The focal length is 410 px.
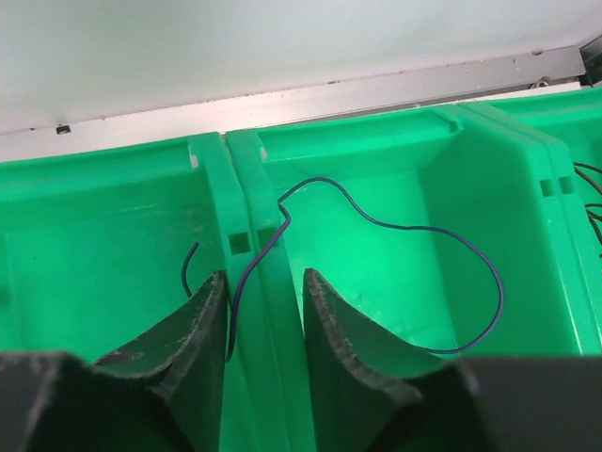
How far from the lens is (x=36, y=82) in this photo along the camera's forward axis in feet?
0.57

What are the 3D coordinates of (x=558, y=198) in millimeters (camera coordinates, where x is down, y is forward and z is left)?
(-11, 169, -102)

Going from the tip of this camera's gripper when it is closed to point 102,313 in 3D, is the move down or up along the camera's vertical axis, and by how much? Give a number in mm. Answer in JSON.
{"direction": "down", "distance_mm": 24}

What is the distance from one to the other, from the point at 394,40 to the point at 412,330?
0.16 metres

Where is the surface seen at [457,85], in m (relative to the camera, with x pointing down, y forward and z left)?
(-0.093, 0.276, -0.103)

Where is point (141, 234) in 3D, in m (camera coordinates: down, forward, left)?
(0.004, 0.201, 0.081)

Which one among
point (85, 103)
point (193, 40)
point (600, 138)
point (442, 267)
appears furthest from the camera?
point (600, 138)

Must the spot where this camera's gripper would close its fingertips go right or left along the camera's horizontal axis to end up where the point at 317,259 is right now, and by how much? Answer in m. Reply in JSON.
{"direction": "right", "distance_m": 0.021}

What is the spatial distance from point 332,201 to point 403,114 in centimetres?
5.6

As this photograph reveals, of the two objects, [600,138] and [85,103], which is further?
[600,138]

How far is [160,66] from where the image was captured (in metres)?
0.19

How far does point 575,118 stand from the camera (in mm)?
222

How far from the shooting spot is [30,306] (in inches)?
7.34

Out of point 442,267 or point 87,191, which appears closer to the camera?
point 87,191

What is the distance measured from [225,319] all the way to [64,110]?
0.547ft

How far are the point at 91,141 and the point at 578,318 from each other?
0.24 meters

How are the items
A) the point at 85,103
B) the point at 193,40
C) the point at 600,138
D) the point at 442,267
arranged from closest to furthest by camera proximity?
the point at 193,40
the point at 85,103
the point at 442,267
the point at 600,138

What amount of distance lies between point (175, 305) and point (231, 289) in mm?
81

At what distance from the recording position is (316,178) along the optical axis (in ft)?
0.70

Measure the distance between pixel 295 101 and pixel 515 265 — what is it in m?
0.15

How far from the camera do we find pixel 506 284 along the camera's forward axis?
0.19m

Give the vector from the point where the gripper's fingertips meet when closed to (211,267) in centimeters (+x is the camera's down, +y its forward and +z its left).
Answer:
(0.2, 5.7, 3.4)

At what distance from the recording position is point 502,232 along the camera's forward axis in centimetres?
18.9

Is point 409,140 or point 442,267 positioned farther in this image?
point 442,267

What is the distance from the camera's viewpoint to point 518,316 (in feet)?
0.61

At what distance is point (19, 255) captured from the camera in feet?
0.62

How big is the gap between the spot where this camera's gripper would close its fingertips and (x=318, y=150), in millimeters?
70
